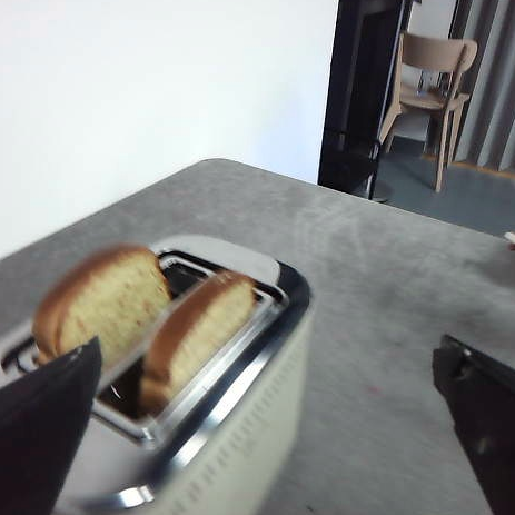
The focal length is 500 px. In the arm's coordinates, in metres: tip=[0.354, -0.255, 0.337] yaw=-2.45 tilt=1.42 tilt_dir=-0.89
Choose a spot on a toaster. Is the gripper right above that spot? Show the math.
Toaster: at (239, 452)
Spot straight below the gripper: below the picture
Error right in the picture: about -0.014 m
Error up in the picture: about 0.127 m
Picture right, in the arm's axes = (cos(yaw), sin(yaw)) = (cos(-2.45), sin(-2.45)) = (-0.770, -0.638)
Picture up, in the arm's axes = (-sin(yaw), cos(yaw)) = (0.638, -0.770)
Move = error right * picture right + error up * picture up = -0.014 * (-0.770, -0.638) + 0.127 * (0.638, -0.770) = (0.092, -0.089) m
New position = tip + move = (0.354, -0.255) + (0.092, -0.089) = (0.446, -0.344) m
Distance to move = sqrt(0.092^2 + (-0.089)^2) = 0.128 m
Lined up (within 0.02 m)? 0.128 >= 0.02, so no
